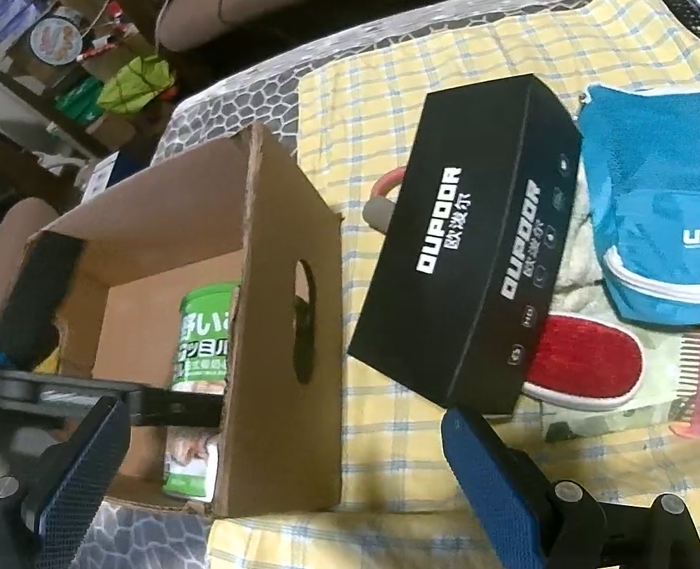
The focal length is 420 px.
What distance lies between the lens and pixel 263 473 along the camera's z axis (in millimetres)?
197

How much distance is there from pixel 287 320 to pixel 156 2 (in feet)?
3.976

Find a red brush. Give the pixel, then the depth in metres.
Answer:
(580, 364), 0.227 metres

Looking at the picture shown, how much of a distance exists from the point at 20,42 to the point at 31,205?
1.038 metres

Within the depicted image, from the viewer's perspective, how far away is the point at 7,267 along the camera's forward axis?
70.7cm

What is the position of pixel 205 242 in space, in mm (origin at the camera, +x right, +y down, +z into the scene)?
(-144, -43, 402)

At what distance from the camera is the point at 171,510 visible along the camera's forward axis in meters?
0.174

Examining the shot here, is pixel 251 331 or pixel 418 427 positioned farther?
pixel 418 427

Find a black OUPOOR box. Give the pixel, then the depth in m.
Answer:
(472, 256), 0.199 m

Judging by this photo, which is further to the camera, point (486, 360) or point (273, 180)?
point (273, 180)

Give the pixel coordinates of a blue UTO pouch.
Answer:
(682, 215)

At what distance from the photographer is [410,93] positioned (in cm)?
42.4

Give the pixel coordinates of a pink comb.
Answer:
[696, 378]

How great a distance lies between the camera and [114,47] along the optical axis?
104.5 centimetres

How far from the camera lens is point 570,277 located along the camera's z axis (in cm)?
23.8

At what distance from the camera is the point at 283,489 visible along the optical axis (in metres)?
0.212

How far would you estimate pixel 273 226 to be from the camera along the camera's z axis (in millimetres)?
254

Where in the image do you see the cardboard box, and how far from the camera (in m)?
[289, 323], 0.250 m

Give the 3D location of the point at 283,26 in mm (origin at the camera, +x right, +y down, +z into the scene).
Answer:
(-152, -691, 952)

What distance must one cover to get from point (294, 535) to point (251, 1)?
42.67 inches

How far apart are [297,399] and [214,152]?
190mm
